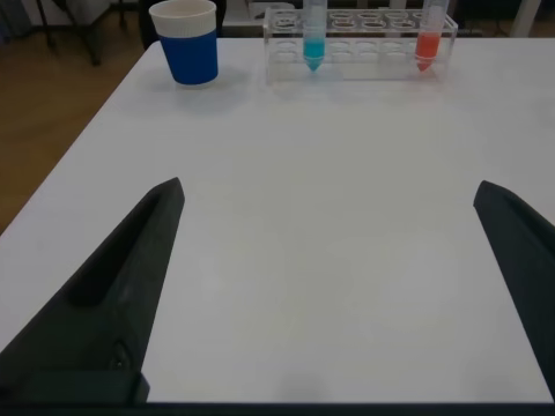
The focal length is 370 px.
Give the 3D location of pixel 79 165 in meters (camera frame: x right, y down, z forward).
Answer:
(-0.197, -0.042, 0.383)

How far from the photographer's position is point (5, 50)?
8.407ft

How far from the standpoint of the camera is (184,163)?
380 millimetres

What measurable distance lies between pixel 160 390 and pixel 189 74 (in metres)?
0.38

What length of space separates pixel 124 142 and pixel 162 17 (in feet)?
0.49

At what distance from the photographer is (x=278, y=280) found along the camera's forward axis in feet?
0.90

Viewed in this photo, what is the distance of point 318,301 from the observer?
259mm

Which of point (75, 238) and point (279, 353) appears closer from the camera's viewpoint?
point (279, 353)

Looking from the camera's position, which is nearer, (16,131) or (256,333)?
(256,333)

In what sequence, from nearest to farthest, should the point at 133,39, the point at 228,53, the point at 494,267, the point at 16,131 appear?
the point at 494,267
the point at 228,53
the point at 16,131
the point at 133,39

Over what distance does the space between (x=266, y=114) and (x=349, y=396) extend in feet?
1.05

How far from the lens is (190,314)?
25.7 centimetres

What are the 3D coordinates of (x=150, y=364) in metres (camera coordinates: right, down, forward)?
(-0.077, 0.096, 0.234)

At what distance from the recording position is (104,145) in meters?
0.41

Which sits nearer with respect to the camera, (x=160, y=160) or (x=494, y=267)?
(x=494, y=267)

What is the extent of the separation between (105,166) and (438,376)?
1.124ft

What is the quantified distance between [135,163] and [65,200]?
0.07 meters

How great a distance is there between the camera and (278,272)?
0.28 meters

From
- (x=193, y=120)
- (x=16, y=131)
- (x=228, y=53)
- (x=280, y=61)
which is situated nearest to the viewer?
(x=193, y=120)

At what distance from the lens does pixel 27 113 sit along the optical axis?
1939mm

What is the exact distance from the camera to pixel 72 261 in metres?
0.30

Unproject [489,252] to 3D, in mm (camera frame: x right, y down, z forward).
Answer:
(166, 35, 281)

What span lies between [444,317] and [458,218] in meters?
0.10
